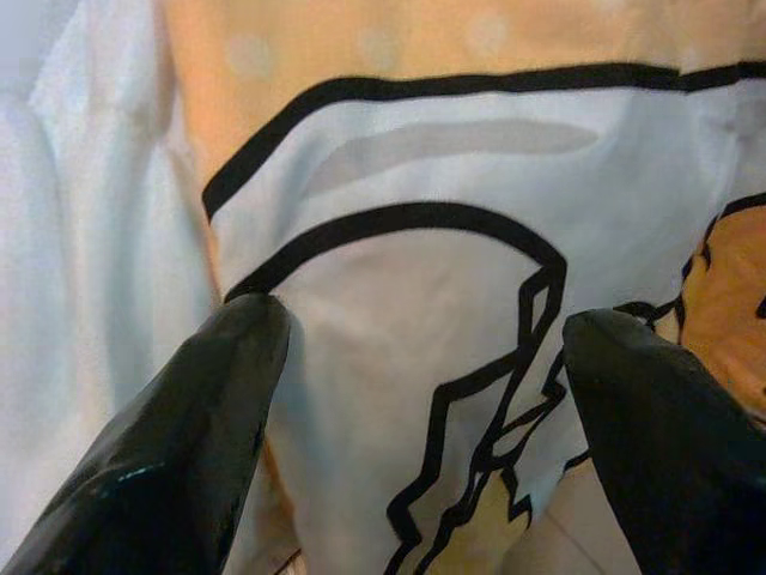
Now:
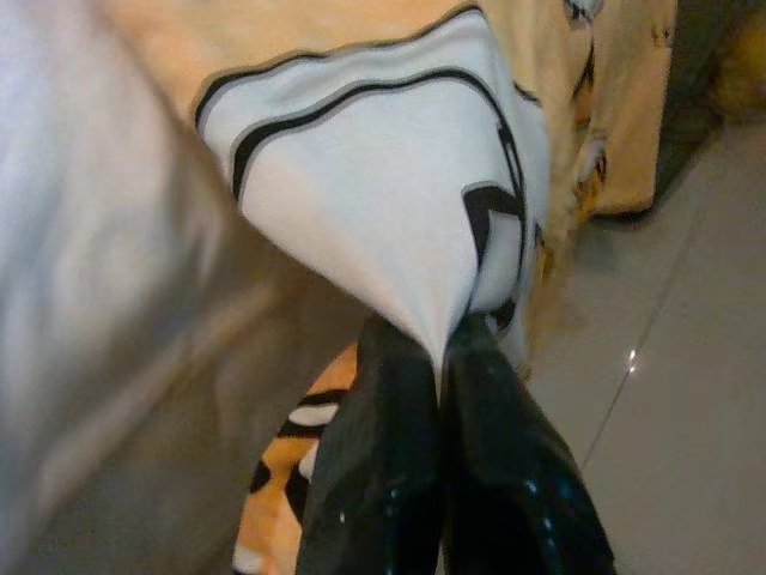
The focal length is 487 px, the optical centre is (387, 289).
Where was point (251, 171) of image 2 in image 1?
moved
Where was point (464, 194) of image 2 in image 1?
moved
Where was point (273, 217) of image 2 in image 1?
moved
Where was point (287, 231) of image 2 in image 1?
moved
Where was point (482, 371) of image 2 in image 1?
on the gripper
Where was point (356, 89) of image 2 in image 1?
moved
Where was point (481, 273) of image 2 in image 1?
moved
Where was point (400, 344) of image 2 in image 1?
on the gripper
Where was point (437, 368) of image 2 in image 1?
moved
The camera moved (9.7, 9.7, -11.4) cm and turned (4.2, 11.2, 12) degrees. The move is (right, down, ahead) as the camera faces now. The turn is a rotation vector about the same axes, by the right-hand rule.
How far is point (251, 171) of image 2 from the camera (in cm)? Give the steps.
In image 1: it moved, so can't triangulate
Depth ≈ 10.1 cm
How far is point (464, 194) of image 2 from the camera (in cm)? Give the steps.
In image 1: it moved, so can't triangulate
Depth ≈ 9.2 cm
